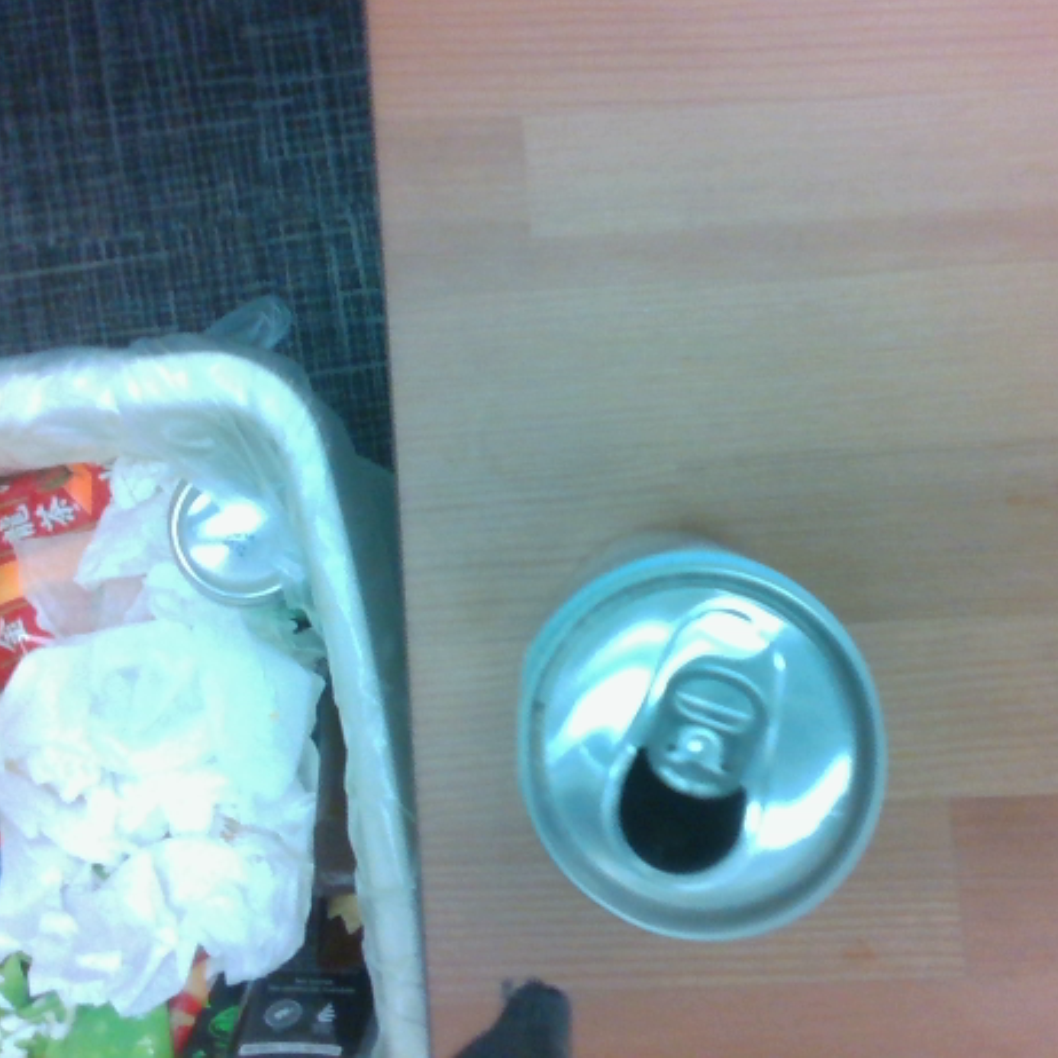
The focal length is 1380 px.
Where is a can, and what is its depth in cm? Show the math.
Location: (706, 738)
Edges: (520, 737), (885, 737)
Apparent size = 885 - 520 = 365 px
True size ≈ 5.4 cm
Distance = focal length × true size / apparent size = 1380 × 5.4 / 365 = 20.4 cm
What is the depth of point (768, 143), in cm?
34.6
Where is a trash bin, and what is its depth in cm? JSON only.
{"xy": [218, 406], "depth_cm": 42.7}
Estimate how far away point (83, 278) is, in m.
0.838
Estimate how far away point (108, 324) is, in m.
0.836
